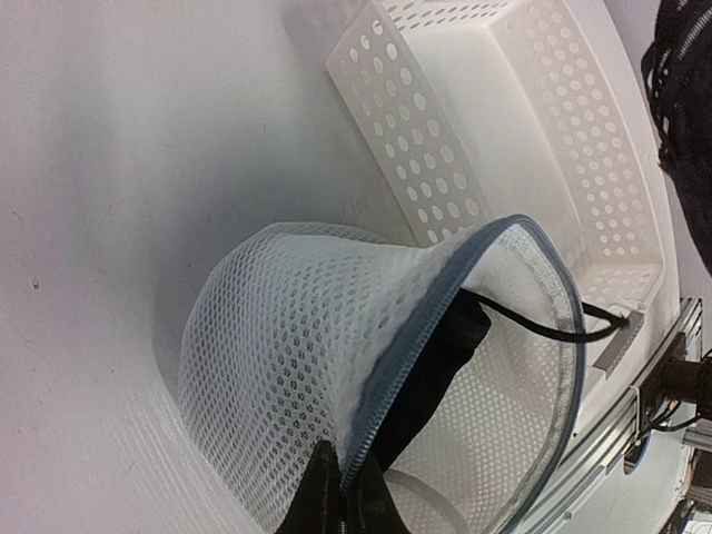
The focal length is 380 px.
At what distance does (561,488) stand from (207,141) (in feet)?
1.517

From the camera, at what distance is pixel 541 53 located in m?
0.272

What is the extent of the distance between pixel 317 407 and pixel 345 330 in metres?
0.026

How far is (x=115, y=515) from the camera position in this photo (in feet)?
0.555

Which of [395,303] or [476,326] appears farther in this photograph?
[476,326]

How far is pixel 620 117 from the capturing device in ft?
0.821

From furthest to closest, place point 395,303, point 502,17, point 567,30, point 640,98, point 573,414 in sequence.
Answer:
point 640,98
point 502,17
point 567,30
point 573,414
point 395,303

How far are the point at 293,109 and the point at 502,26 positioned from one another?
0.221m

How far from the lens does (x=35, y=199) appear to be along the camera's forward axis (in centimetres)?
16.1

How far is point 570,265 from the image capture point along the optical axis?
0.326m

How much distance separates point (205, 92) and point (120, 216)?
3.43 inches

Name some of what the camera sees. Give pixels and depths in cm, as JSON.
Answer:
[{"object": "opened bag", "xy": [289, 334], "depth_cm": 12.2}]

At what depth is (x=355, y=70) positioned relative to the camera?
0.214 m

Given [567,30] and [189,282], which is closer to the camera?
[189,282]

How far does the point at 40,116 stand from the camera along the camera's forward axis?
160 millimetres

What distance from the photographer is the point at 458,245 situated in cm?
9.1

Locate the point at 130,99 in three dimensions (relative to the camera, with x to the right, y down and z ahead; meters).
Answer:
(-0.125, -0.094, 0.183)

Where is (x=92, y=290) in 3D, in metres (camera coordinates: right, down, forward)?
(-0.138, 0.016, 0.175)
